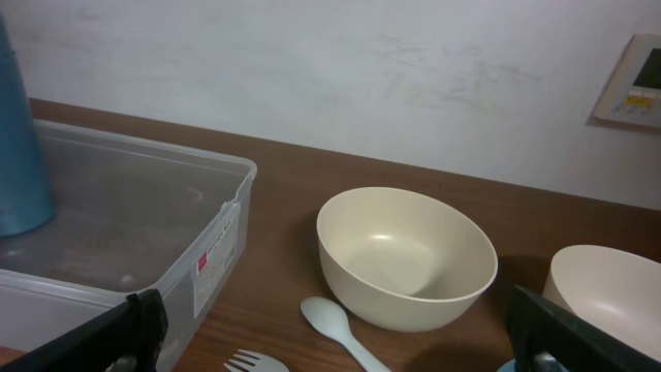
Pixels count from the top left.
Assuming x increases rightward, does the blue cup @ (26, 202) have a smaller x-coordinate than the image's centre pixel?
Yes
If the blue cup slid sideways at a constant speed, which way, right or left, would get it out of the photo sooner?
Left
